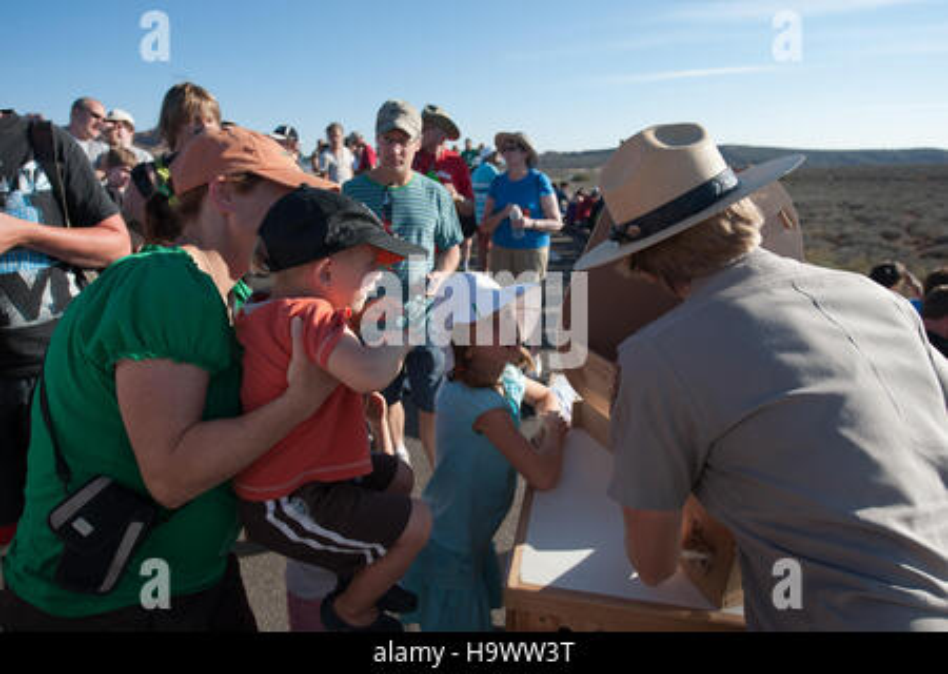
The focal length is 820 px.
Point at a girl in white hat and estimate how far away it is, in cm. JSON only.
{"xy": [479, 456], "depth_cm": 178.4}
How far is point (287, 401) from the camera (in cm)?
121.2
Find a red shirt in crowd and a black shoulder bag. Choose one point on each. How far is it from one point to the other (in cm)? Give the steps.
Red shirt in crowd: pixel (268, 380), depth ~ 125.2 cm
Black shoulder bag: pixel (95, 525), depth ~ 114.1 cm
Difference across the image ~ 29.1 cm
Depth difference = 125.2 - 114.1 = 11.1 cm
Distance = sqrt(difference across the image**2 + depth difference**2) = sqrt(29.1**2 + 11.1**2) = 31.1 cm
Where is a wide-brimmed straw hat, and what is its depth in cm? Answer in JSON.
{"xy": [670, 188], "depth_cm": 127.7}
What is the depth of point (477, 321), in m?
1.829
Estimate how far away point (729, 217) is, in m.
1.247
